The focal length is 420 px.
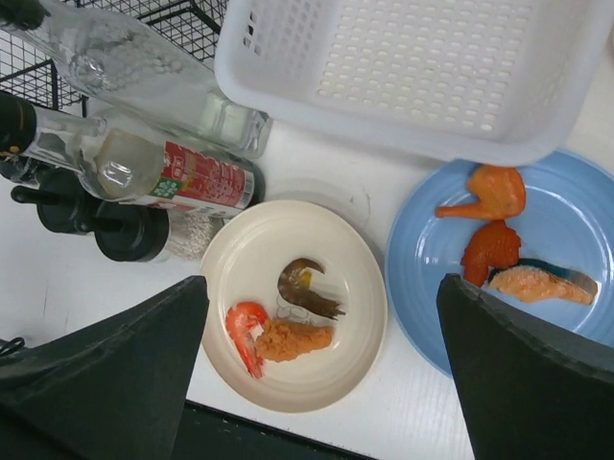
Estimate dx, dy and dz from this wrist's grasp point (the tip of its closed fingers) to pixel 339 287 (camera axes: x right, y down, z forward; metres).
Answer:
(0.025, 0.035, 0.240)

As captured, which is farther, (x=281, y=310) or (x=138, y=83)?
(x=281, y=310)

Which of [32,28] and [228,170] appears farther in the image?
[228,170]

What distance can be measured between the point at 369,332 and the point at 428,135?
186mm

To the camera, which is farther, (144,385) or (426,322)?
(426,322)

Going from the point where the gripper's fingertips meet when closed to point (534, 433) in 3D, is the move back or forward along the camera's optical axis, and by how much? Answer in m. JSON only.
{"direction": "back", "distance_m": 0.070}

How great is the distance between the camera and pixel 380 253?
0.38m

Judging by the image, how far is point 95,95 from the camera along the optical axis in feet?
0.89

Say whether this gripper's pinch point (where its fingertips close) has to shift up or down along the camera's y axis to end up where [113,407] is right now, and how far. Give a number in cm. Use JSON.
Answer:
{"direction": "down", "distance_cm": 1.7}

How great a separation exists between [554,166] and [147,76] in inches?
12.15

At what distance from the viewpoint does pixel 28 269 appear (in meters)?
0.56

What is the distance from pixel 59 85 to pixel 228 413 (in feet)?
1.41

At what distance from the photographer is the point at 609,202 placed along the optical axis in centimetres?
30.4

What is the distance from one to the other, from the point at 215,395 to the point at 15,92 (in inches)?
19.35

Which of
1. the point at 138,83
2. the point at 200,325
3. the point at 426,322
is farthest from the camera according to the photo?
the point at 426,322

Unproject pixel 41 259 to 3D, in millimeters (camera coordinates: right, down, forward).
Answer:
(-343, 38, 548)

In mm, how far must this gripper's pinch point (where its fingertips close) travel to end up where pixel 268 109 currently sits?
203

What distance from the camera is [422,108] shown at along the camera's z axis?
0.37 meters

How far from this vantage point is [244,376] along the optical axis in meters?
0.41

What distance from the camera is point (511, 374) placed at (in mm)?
89

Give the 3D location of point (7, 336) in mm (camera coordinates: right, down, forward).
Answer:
(-399, 143, 565)

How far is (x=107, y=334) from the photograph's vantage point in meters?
0.09

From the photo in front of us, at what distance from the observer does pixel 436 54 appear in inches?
14.67

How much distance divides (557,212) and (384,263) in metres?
0.15

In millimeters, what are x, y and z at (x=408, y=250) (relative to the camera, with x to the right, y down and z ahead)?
(89, 18, 360)

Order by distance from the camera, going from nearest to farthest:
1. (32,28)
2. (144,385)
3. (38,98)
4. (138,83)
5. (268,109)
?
(144,385) → (32,28) → (138,83) → (268,109) → (38,98)

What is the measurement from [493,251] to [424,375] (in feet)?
0.41
